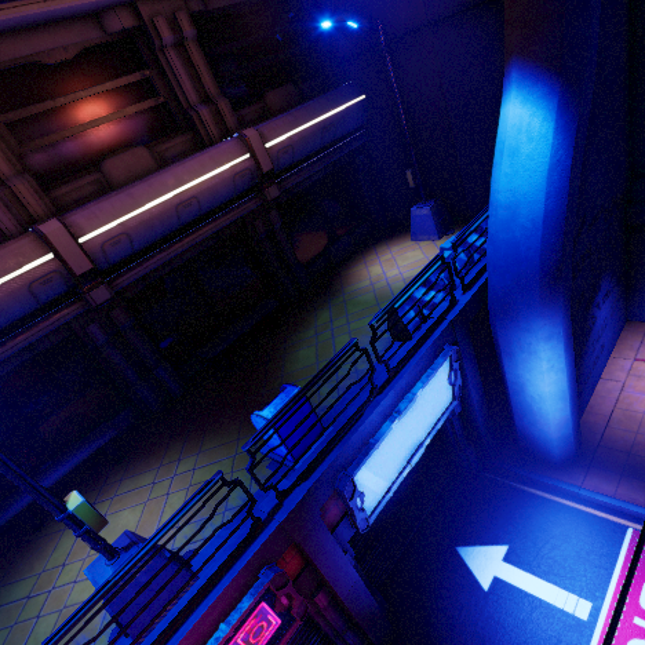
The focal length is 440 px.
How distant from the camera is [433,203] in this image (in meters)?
13.5

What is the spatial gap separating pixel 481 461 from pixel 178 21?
1285 cm

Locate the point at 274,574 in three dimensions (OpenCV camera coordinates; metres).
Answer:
(-0.62, 3.44, 5.85)

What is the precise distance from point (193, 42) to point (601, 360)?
13.4 metres

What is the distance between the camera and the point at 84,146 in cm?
1038

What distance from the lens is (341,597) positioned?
744 cm

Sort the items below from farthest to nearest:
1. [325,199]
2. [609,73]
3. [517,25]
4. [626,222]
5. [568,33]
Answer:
[325,199]
[626,222]
[609,73]
[517,25]
[568,33]

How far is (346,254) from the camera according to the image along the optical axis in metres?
15.4

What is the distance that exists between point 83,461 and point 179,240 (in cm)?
547

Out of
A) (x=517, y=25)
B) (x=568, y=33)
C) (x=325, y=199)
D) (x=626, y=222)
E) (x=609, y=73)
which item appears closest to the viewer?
(x=568, y=33)

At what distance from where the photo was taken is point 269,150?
11.9 metres

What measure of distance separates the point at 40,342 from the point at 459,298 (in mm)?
8907

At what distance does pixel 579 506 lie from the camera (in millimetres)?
9325

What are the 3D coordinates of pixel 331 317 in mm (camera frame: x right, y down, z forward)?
(318, -89, 12008)

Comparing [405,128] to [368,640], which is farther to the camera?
[405,128]

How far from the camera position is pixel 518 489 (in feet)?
33.8

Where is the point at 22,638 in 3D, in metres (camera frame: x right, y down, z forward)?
(-4.55, 4.88, 6.95)

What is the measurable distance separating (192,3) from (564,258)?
1030 centimetres

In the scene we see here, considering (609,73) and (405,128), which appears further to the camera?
(405,128)

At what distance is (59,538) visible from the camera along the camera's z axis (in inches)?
341

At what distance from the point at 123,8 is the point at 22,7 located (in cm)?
223

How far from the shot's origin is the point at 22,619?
7287 millimetres
